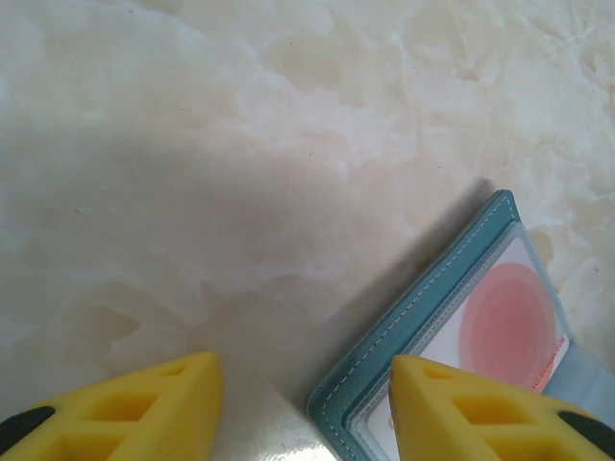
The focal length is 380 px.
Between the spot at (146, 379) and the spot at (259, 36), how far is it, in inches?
3.6 in
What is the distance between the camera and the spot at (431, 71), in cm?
13.4 cm
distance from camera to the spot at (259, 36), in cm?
10.6 cm
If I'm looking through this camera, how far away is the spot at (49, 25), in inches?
3.3 in
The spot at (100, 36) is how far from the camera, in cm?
8.8 cm
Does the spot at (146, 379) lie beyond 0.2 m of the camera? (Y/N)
N
